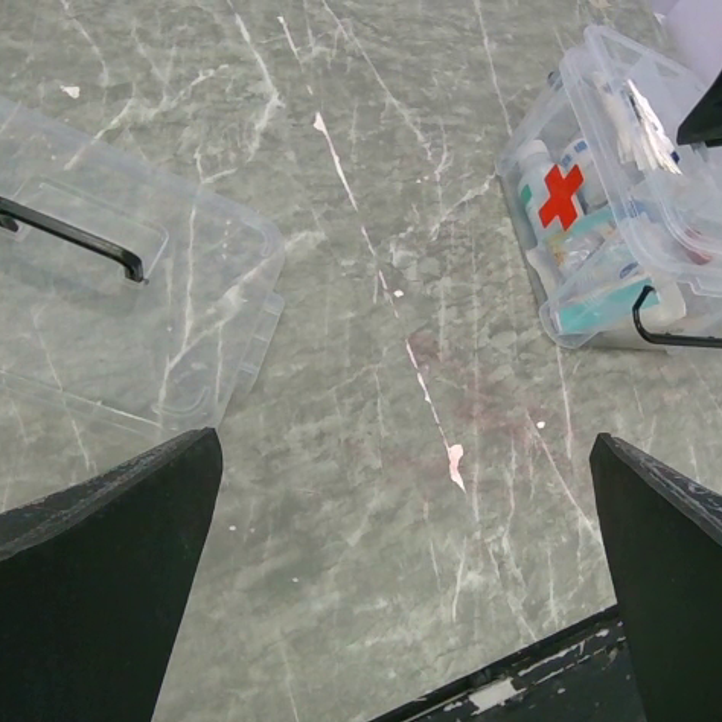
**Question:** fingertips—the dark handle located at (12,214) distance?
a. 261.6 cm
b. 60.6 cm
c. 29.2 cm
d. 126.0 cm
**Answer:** c

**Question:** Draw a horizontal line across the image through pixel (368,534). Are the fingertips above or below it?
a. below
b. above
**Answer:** b

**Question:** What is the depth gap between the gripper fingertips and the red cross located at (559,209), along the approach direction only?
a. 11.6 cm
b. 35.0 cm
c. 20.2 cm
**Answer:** b

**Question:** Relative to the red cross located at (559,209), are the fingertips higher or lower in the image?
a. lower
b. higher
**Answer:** a

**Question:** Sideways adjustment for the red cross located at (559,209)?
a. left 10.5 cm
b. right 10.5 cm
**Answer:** b

